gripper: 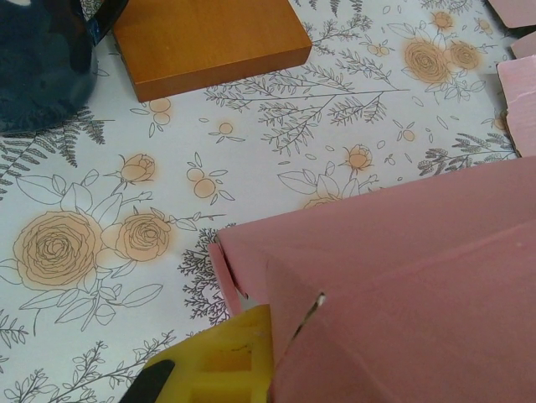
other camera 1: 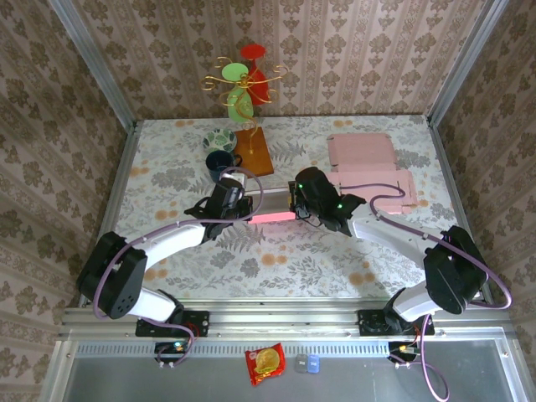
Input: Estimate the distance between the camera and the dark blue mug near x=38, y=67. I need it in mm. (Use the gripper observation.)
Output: about 142 millimetres
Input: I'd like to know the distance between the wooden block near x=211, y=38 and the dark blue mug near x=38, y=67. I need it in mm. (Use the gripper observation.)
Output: about 100 millimetres
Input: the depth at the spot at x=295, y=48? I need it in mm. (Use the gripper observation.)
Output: about 217 millimetres
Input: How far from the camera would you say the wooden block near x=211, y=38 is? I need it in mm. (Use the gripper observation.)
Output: about 205 millimetres
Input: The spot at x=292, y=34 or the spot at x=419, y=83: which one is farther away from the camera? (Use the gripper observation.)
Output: the spot at x=419, y=83
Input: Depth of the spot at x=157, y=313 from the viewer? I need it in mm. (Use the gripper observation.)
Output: about 165 millimetres
